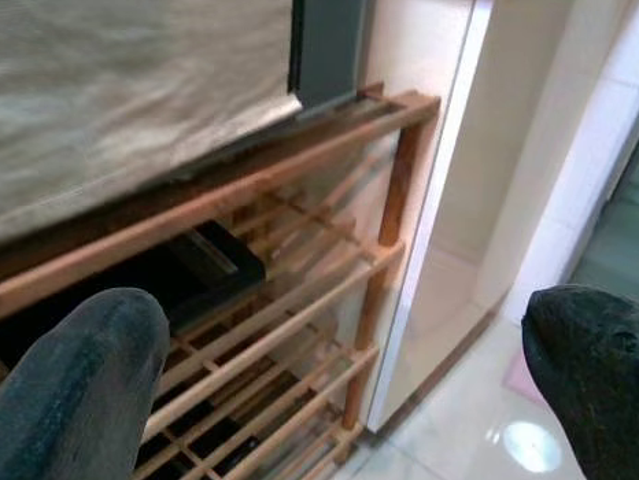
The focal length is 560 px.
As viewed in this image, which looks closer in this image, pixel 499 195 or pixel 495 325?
pixel 499 195

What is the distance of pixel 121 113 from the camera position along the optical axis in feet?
1.01

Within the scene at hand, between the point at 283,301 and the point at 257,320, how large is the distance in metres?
0.04

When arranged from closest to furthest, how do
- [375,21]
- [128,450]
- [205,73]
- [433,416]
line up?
[128,450] < [205,73] < [375,21] < [433,416]

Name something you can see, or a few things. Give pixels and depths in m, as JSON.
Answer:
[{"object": "cloth", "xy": [70, 95], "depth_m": 0.281}]

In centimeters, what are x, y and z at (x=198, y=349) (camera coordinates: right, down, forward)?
(-11.3, 10.1, 51.2)

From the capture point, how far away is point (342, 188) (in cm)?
68.2

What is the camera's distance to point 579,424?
0.279ft

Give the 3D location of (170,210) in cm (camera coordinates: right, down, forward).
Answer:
(-9.6, -1.9, 35.8)

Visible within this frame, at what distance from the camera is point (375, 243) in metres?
0.69

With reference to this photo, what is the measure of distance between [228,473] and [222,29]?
478 millimetres

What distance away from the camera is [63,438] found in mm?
60

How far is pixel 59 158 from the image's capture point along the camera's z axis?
0.950 feet

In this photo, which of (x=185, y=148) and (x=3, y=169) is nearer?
(x=3, y=169)

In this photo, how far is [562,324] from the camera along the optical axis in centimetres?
8.9

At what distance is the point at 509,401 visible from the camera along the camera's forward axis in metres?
1.03

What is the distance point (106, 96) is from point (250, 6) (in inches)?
4.43

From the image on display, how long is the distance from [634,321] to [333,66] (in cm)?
41.2
